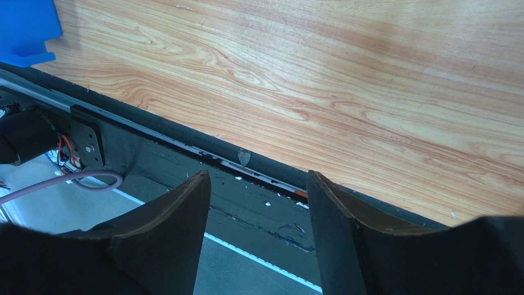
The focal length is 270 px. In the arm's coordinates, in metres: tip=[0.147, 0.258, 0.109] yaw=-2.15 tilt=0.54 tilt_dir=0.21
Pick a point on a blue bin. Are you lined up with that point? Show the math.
Blue bin: at (30, 23)
Where the gripper would land: (302, 114)
Error right in the image ~ -0.270 m
Error up in the image ~ 0.071 m
Image right, in the arm's axes = (cos(yaw), sin(yaw)) = (cos(-2.15), sin(-2.15)) = (-0.547, -0.837)
Image up, in the arm's axes = (-sin(yaw), cos(yaw)) = (0.837, -0.547)
Move = error right * image right + error up * image up = -0.270 * (-0.547, -0.837) + 0.071 * (0.837, -0.547) = (0.207, 0.187) m
New position = tip + move = (0.147, 0.258) + (0.207, 0.187) = (0.354, 0.445) m
Length of the move = sqrt(0.207**2 + 0.187**2) = 0.279 m
Lined up (within 0.02 m)? 0.279 >= 0.02, so no
